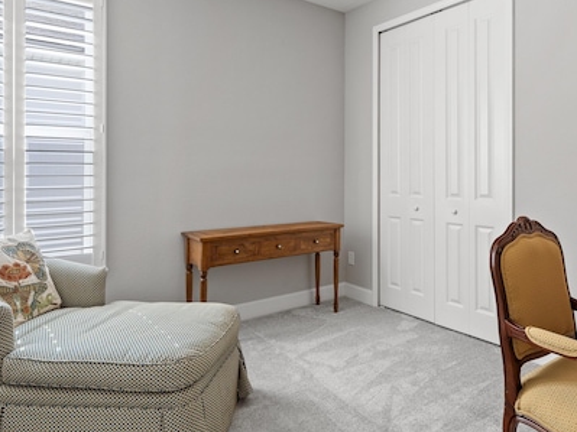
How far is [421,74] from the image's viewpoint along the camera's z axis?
3458mm

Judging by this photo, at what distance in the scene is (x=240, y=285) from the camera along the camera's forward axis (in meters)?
3.71

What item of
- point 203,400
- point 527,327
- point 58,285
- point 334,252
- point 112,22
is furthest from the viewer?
point 334,252

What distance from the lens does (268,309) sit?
386cm

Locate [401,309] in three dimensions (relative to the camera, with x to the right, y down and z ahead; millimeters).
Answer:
(959, 784, 3815)

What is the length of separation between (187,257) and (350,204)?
162cm

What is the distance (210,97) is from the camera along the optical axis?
11.3ft

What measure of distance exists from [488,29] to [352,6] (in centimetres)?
145

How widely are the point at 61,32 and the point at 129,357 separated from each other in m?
2.13

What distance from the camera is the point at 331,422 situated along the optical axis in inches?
86.5

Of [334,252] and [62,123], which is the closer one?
[62,123]

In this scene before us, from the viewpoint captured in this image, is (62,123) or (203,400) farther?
(62,123)

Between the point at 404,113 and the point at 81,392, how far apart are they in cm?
294

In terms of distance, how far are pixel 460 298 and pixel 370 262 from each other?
0.95 meters

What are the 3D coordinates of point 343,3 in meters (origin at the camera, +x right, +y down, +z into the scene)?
(0.50, -1.91, 3.91)

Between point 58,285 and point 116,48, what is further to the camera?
point 116,48

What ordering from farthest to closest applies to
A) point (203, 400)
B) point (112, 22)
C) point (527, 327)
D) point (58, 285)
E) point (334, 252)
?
point (334, 252)
point (112, 22)
point (58, 285)
point (203, 400)
point (527, 327)

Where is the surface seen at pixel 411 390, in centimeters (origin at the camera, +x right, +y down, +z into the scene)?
(67, 94, 247)

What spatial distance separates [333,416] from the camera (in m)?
2.25

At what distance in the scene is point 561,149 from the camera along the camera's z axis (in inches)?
102

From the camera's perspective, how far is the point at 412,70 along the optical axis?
3530 mm

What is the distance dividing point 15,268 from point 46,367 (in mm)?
704

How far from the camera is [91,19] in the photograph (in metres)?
2.93
